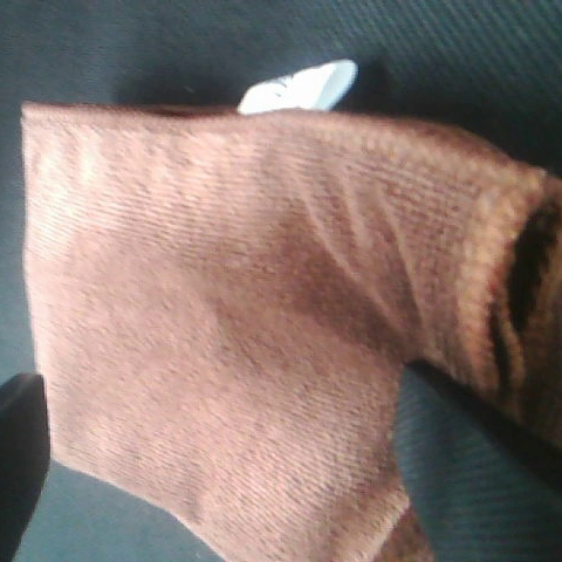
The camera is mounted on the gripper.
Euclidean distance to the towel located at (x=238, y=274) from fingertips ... 37 millimetres
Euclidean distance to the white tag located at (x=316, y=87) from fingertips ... 72 millimetres
